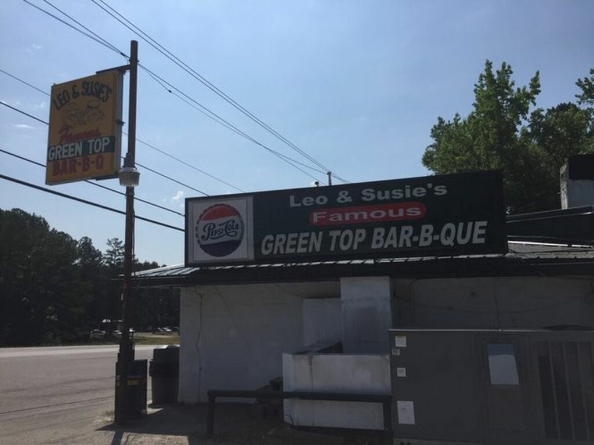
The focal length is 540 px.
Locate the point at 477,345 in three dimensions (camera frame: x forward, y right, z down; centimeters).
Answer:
(701, 233, 158)

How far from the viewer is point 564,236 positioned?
487 inches

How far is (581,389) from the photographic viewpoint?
21.1 feet

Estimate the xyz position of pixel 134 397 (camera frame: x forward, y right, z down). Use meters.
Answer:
(10.32, -3.09, 3.32)

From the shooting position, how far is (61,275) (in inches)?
3093

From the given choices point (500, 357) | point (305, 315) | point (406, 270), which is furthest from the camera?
point (305, 315)

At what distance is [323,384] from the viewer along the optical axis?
27.1 feet

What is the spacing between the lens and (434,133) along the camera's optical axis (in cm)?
3981

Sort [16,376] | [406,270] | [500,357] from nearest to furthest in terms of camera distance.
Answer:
[500,357]
[406,270]
[16,376]

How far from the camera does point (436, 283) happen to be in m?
10.9

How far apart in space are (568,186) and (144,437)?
12736mm

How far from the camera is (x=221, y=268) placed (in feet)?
37.6

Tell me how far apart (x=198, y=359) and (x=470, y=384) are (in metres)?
7.23

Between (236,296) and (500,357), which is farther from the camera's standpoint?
(236,296)

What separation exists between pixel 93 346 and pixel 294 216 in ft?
156

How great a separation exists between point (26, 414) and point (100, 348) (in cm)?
3778

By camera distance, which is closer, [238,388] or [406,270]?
[406,270]

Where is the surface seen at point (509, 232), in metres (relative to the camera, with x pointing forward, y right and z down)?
(13.55, 5.30, 0.26)

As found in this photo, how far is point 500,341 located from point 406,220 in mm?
3695

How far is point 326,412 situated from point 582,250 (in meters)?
5.68

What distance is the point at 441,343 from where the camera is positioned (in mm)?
7199

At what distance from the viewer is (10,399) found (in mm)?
13266

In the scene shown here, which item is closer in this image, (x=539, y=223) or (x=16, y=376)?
(x=539, y=223)
